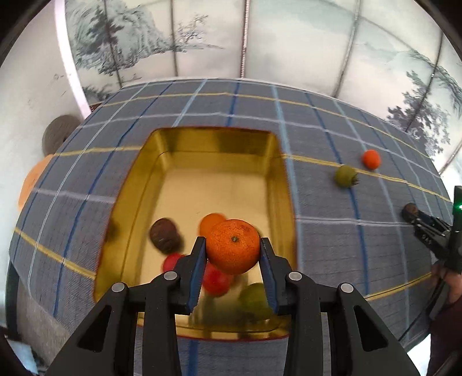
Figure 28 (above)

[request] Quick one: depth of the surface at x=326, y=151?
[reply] ~11.3 in
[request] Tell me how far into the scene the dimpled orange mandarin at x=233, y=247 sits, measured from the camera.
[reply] ~4.1 in
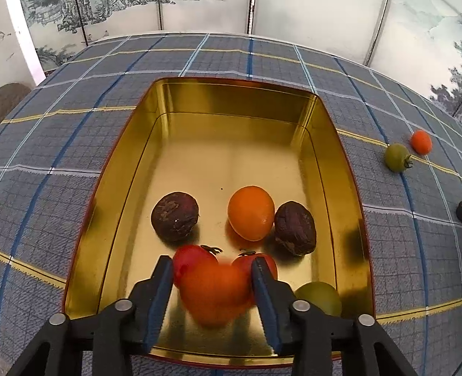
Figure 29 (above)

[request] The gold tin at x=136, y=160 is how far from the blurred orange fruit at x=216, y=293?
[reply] ~5.6 in
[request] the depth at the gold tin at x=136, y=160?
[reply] ~7.6 in
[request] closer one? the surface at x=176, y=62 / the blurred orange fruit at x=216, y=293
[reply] the blurred orange fruit at x=216, y=293
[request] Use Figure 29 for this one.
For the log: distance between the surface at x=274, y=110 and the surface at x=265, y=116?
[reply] ~0.5 in
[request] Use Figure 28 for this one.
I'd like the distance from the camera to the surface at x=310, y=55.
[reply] ~22.5 in
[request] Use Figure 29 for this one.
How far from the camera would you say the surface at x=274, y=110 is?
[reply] ~9.5 in
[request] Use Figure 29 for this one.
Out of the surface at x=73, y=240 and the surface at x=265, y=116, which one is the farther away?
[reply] the surface at x=265, y=116
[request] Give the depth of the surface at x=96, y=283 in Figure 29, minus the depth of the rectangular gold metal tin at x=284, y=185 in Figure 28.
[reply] -2.4 in
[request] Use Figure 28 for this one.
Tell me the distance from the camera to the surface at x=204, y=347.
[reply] ~4.9 in
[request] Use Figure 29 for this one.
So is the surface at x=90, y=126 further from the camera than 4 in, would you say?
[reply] yep
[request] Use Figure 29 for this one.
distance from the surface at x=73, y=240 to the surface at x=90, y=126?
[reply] ~6.0 in
